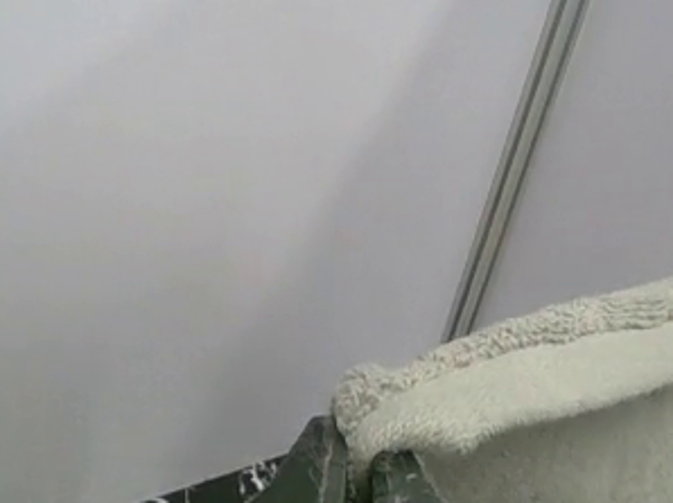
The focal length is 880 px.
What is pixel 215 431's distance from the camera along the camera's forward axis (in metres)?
1.036

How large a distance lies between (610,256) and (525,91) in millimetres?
222

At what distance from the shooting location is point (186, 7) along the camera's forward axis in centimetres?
74.2

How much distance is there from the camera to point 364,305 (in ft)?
3.569

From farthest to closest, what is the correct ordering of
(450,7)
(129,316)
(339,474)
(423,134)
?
(423,134) > (450,7) > (129,316) > (339,474)

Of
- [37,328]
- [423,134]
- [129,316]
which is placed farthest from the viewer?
[423,134]

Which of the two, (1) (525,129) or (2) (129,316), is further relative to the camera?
(1) (525,129)

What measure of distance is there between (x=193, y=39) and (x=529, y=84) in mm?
456

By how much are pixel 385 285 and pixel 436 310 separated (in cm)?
13.0

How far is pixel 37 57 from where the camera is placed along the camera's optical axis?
2.243ft

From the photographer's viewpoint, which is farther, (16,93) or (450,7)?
(450,7)

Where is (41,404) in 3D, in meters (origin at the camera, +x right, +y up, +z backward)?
(-0.284, -0.149, -0.852)

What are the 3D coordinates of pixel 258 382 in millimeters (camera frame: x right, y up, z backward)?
(-92, -156, -1039)

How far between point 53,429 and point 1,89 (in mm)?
361

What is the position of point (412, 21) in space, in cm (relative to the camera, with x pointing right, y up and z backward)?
(7.6, 22.9, -90.0)

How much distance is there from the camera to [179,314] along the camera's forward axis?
0.903 m

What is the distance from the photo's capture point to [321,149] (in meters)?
0.911

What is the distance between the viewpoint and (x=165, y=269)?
86.3 centimetres

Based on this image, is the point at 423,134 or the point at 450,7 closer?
the point at 450,7

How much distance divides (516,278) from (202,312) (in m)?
0.424

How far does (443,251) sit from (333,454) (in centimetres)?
102.0

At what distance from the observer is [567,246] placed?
1.057 metres

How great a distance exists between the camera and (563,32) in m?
1.022
